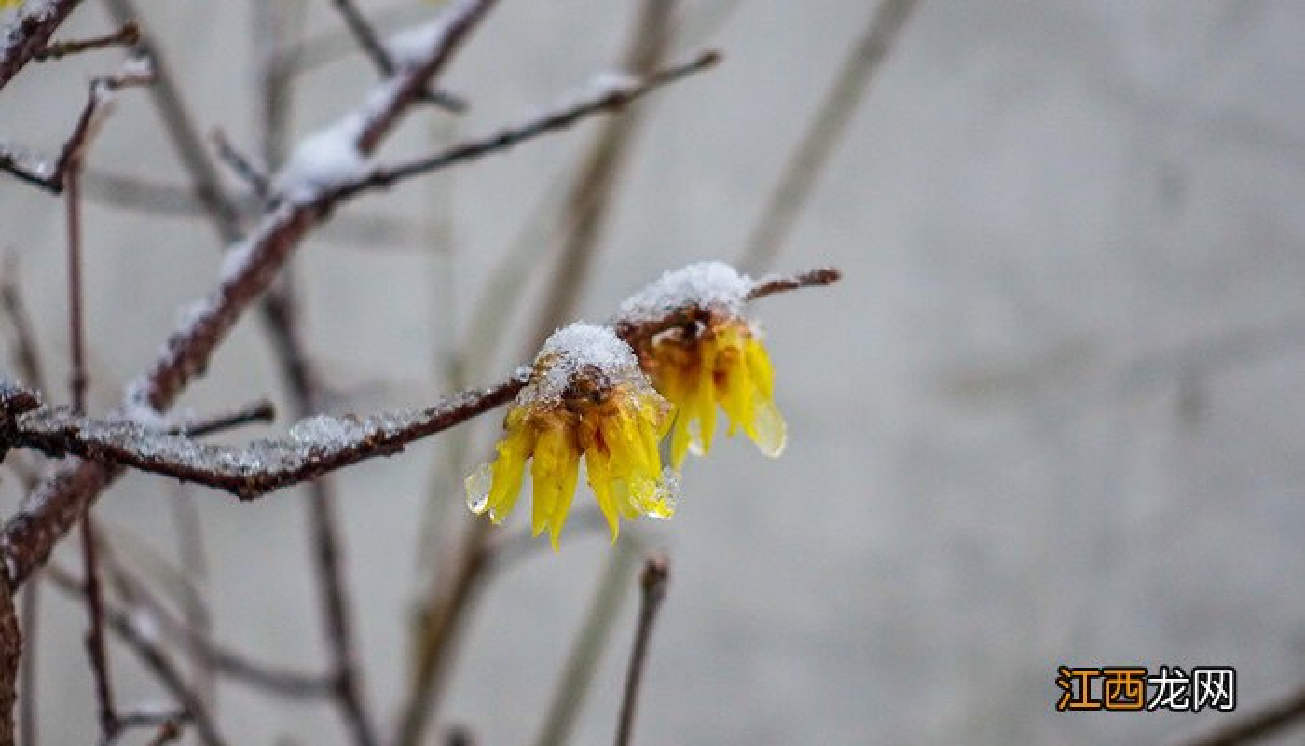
Operator: distance between the winter twig at [92, 43] and the thin twig at [77, 407]? (Unit: mm) Tell me briefly.
Robot: roughly 50 mm
Operator: Quick one: depth of the tree branch at [530, 127]? (Unit: mm) Answer in a sentence.
Robot: I'd say 261 mm.
Operator: Estimate depth: the thin twig at [77, 407]. (Unit: mm) Tell me briefly.
Robot: 232 mm.
Operator: Kindly provide the distance between point [414, 66] and the tree branch at [530, 127]. (Unit: mm) Tell me briefly.
Robot: roughly 39 mm
